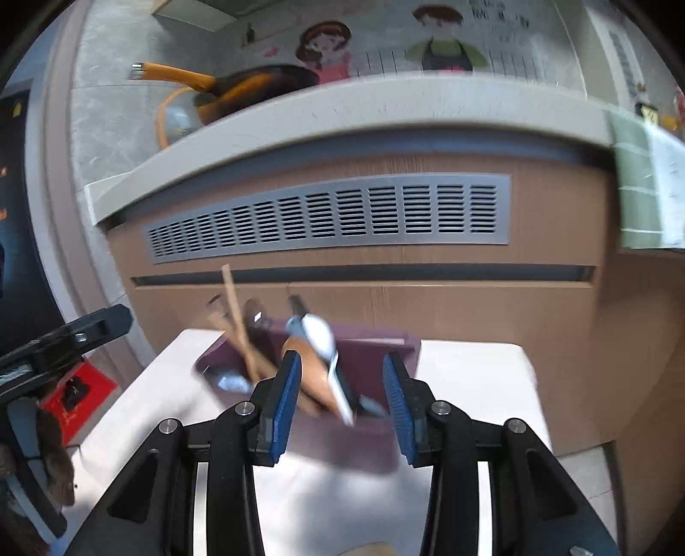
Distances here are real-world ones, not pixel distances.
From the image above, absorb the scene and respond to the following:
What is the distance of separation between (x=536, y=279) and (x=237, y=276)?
0.439 m

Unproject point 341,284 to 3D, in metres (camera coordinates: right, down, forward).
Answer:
(0.001, -0.008, 0.353)

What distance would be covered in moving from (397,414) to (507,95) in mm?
293

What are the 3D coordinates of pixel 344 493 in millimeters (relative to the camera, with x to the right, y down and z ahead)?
(3, 175, 179)

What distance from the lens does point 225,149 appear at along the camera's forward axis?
0.272 metres

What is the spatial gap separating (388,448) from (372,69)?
3.070ft

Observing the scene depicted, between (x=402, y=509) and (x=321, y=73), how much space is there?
3.394ft

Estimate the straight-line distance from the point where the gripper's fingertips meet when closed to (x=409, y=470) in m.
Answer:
0.150

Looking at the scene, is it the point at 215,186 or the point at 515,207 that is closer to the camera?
the point at 515,207

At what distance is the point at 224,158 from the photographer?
0.917 feet

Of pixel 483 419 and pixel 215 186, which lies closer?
pixel 483 419

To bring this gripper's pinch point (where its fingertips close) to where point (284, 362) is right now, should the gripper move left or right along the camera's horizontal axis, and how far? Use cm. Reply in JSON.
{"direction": "left", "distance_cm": 2.6}

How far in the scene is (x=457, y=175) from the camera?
247 mm

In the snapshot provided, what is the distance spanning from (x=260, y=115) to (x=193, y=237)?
0.758 ft

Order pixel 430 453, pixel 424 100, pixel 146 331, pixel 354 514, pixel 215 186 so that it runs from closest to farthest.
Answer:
pixel 430 453 → pixel 354 514 → pixel 424 100 → pixel 215 186 → pixel 146 331

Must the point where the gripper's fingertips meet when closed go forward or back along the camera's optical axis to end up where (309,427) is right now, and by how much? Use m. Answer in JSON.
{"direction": "forward", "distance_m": 0.051}

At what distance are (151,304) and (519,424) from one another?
67.0 cm

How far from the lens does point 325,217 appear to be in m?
0.310

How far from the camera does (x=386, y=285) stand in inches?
13.13

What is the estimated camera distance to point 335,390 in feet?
0.645

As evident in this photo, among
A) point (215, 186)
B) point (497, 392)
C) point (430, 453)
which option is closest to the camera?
point (430, 453)

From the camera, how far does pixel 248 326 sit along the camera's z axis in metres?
0.261

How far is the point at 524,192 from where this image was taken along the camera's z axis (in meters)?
0.230

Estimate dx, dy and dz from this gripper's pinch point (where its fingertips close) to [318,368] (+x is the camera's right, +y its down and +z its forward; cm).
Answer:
(-1.9, 2.6, 7.5)

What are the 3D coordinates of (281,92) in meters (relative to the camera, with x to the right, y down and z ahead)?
(-0.126, -0.420, 0.432)

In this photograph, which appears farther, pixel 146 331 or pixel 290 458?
pixel 146 331

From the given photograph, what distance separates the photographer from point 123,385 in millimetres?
500
